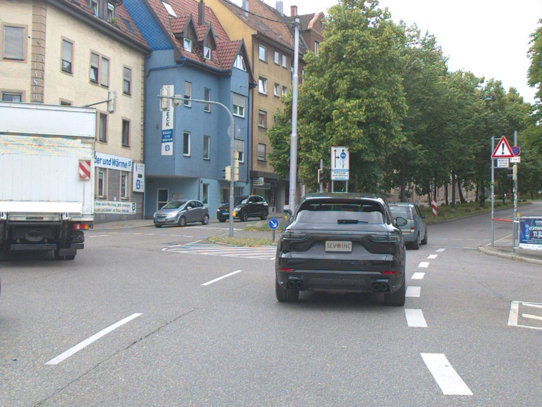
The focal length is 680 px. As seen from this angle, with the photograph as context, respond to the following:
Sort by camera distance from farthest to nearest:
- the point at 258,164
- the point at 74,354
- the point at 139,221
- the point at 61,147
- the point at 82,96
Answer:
the point at 258,164
the point at 139,221
the point at 82,96
the point at 61,147
the point at 74,354

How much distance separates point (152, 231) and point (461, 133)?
20000 millimetres

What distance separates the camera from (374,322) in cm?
882

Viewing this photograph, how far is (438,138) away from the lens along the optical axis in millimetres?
42531

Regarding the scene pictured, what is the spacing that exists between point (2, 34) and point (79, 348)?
31.9 meters

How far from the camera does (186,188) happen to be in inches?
1927

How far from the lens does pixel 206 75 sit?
49.4 meters

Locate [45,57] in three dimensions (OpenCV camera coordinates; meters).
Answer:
(-11.71, -7.24, 36.21)

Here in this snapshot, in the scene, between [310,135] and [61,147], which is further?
[310,135]

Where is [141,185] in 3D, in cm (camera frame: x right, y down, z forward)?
(-858, -112, 4587)

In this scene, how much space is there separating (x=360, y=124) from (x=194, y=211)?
35.1 ft

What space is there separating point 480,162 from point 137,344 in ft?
163

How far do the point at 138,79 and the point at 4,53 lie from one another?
11.5 meters

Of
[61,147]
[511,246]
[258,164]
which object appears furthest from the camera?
[258,164]

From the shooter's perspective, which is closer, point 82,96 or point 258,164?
point 82,96

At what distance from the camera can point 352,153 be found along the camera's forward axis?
120 ft

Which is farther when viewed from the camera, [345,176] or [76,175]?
[345,176]

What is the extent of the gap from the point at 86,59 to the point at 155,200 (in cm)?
1265

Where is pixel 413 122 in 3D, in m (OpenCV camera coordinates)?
(8.51, -4.60, 40.45)

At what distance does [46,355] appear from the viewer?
6843 mm

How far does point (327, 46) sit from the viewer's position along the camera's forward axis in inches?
1365

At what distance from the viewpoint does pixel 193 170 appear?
4788 cm

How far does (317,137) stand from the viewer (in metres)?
34.9
